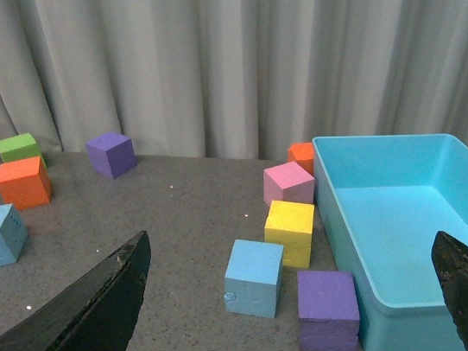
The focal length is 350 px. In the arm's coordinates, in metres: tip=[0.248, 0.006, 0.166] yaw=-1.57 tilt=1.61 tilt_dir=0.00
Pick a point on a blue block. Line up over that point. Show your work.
Blue block: at (252, 276)
Going straight down, the gripper lands: below the picture
Gap right in the picture ≈ -0.018 m
Gap up in the picture ≈ 0.197 m
Picture right, in the arm's axes = (cos(yaw), sin(yaw)) = (cos(-1.57), sin(-1.57)) = (0.001, -1.000)
Picture up, in the arm's axes = (-sin(yaw), cos(yaw)) = (1.000, 0.001)
Move = gap right × picture right + gap up × picture up = -0.018 × (0.001, -1.000) + 0.197 × (1.000, 0.001) = (0.197, 0.018) m
Target = tip + move = (0.248, 0.006) + (0.197, 0.018) = (0.445, 0.024) m
Length of the move = √(0.197² + 0.018²) = 0.198 m
Lined up already (within 0.02 m)? 0.198 ≥ 0.02, so no
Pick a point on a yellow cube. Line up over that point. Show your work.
Yellow cube: at (288, 224)
Going straight down, the gripper lands: below the picture
Gap right in the picture ≈ 0.028 m
Gap up in the picture ≈ 0.277 m
Picture right, in the arm's axes = (cos(yaw), sin(yaw)) = (cos(-1.57), sin(-1.57)) = (0.001, -1.000)
Picture up, in the arm's axes = (-sin(yaw), cos(yaw)) = (1.000, 0.001)
Move = gap right × picture right + gap up × picture up = 0.028 × (0.001, -1.000) + 0.277 × (1.000, 0.001) = (0.277, -0.028) m
Target = tip + move = (0.248, 0.006) + (0.277, -0.028) = (0.525, -0.022) m
Length of the move = √(0.277² + (-0.028)²) = 0.278 m
Lined up already (within 0.02 m)? 0.278 ≥ 0.02, so no
